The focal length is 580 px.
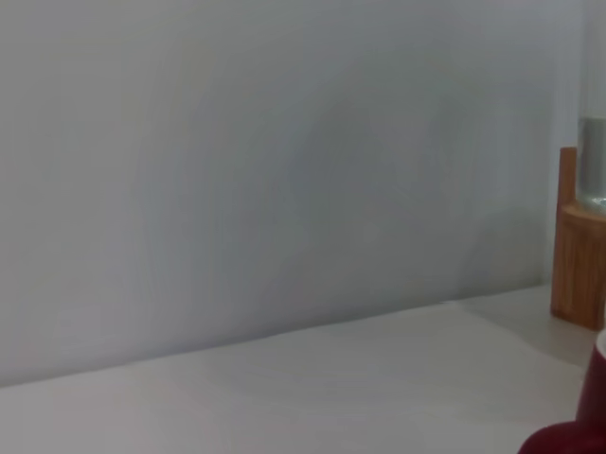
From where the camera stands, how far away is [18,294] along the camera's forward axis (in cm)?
39.3

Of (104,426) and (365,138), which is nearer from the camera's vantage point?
(104,426)

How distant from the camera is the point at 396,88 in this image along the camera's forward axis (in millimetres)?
480

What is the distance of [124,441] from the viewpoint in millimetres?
327

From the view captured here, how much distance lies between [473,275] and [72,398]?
374 millimetres

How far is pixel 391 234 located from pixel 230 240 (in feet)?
0.493

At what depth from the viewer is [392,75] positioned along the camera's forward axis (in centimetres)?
47.6

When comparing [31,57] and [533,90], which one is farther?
[533,90]

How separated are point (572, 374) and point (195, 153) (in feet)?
0.990

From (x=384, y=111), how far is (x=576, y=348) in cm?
23.5

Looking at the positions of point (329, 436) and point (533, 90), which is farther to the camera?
point (533, 90)

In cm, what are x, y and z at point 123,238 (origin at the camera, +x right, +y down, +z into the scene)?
(-12.4, 0.7, 41.4)

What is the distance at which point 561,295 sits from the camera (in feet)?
1.620

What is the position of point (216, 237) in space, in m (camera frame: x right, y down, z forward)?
(-0.062, 0.006, 0.443)

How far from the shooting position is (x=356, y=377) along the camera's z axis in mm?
394

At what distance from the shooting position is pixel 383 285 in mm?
521

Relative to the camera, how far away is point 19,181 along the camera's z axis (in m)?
0.376

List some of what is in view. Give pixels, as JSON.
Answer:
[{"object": "cup", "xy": [577, 434]}]
